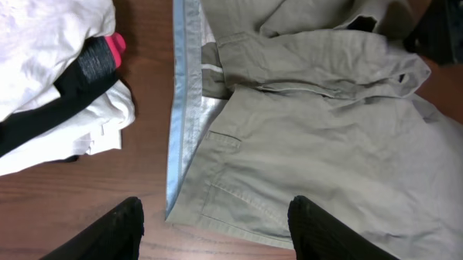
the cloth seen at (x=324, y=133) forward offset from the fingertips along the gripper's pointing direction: 0.267 metres
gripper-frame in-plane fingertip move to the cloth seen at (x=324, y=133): 0.164 metres to the right, then 0.115 metres down
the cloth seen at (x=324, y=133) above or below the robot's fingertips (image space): above
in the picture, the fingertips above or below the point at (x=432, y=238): above
